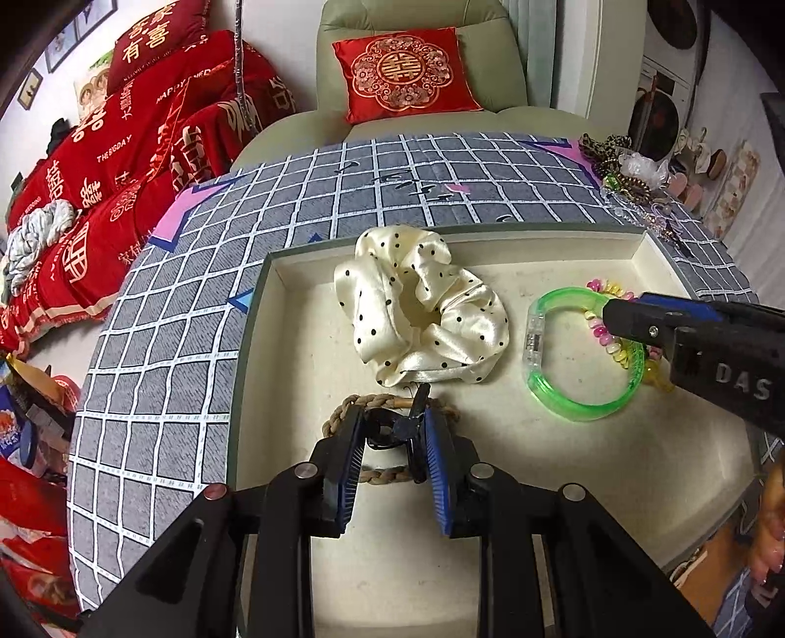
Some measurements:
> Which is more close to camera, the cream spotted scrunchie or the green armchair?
the cream spotted scrunchie
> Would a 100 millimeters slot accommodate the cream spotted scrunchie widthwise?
yes
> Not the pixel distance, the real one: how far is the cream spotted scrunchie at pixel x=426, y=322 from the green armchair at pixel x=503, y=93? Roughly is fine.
roughly 1123 millimeters
